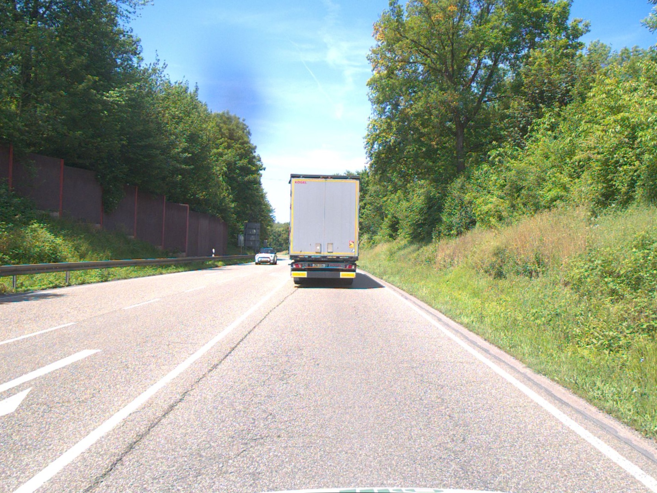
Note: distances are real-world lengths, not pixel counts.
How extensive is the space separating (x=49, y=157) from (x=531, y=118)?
24.6m

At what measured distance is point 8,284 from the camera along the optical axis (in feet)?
71.6

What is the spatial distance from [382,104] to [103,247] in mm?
18597

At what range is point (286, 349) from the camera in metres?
9.99

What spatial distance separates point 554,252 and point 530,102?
15577 mm

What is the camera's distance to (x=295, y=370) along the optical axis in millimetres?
8302

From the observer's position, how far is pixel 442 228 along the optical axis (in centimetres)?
3898

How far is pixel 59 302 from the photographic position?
17386 mm

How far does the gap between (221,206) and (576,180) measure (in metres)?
52.7

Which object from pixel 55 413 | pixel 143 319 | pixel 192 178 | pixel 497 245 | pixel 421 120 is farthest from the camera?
pixel 192 178

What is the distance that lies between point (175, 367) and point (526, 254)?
12.2m

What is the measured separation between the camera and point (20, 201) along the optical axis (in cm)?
3234

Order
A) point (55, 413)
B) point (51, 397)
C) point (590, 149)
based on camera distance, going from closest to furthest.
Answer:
point (55, 413), point (51, 397), point (590, 149)

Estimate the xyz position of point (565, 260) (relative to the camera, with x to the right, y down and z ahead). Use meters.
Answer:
(5.45, 0.31, 15.02)

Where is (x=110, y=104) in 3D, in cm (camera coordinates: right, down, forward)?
(-1232, -763, 3805)

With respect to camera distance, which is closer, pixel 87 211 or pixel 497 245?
pixel 497 245

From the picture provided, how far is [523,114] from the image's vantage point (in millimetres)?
29531

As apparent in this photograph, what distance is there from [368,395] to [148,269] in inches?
1158

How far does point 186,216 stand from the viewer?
51.7 metres

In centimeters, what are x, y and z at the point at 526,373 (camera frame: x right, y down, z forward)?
(248, 152, 821)

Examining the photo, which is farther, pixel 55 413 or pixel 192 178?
pixel 192 178

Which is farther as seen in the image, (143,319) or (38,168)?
(38,168)

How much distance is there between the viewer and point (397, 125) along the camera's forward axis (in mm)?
49115
